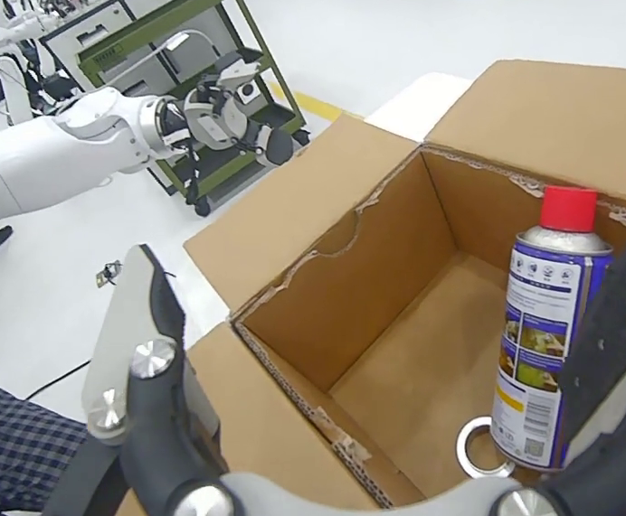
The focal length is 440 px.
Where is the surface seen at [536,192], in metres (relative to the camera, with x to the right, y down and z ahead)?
(0.165, -0.049, 0.302)

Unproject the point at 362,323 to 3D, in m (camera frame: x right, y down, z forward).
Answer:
(0.046, 0.066, 0.436)

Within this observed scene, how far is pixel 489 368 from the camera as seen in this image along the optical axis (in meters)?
0.38

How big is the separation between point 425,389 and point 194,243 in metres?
0.26

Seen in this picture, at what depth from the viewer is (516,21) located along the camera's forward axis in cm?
205.4

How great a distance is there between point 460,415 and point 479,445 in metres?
0.03

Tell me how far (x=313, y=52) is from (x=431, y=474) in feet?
10.20

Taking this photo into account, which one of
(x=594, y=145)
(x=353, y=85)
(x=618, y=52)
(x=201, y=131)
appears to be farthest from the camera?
(x=353, y=85)

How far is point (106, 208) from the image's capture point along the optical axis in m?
2.57

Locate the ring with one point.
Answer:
[480,451]

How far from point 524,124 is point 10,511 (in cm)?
94.0

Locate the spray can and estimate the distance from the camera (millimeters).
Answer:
(544, 342), 266 millimeters

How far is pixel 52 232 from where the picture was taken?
265.7 centimetres

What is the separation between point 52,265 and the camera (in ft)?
7.84

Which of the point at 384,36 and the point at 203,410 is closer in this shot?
the point at 203,410

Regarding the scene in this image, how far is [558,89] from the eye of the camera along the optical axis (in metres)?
0.32

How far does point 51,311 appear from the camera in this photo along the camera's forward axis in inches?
82.08

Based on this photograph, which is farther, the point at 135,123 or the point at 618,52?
the point at 618,52

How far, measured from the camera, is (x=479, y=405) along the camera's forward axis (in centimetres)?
36.9
